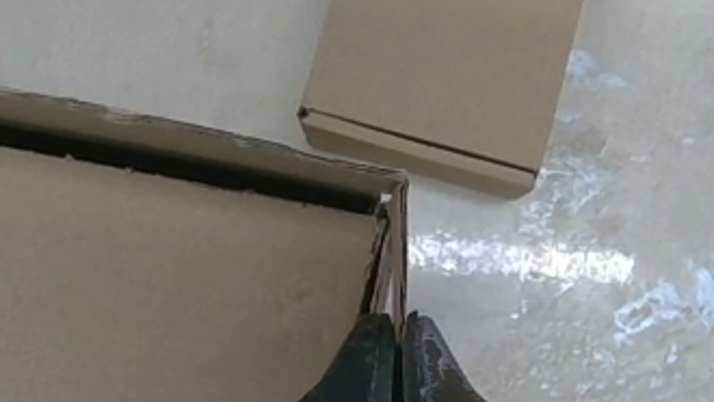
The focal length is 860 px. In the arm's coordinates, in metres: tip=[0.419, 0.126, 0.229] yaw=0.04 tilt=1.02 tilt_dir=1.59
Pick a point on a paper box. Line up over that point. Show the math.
Paper box: pixel (24, 271)
Going straight down, the gripper lands at: (383, 344)
Error right in the image ≈ -0.075 m
Error up in the image ≈ 0.012 m
Image right, in the arm's axes = (cos(yaw), sin(yaw)) = (cos(0.04), sin(0.04)) = (0.999, 0.040)
Image up, in the arm's axes = (-sin(yaw), cos(yaw)) = (-0.040, 0.999)
Move = error right * image right + error up * image up = -0.075 * (0.999, 0.040) + 0.012 * (-0.040, 0.999) = (-0.075, 0.009) m
Target = tip + move = (0.419, 0.126) + (-0.075, 0.009) = (0.344, 0.135) m
Distance to move = sqrt((-0.075)^2 + 0.009^2) = 0.076 m
Lined up already (within 0.02 m)? 0.076 >= 0.02, so no
